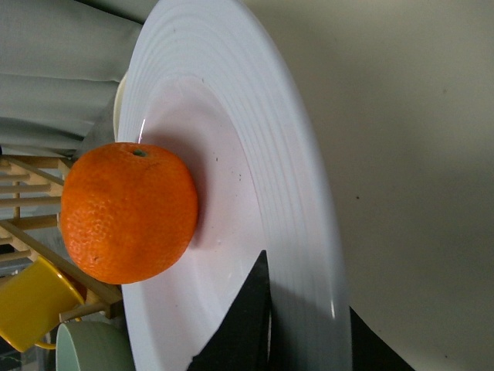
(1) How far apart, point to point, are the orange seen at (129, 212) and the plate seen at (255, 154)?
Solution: 8 centimetres.
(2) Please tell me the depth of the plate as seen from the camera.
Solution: 8 centimetres.
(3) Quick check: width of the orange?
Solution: 6 centimetres.
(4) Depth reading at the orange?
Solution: 13 centimetres.
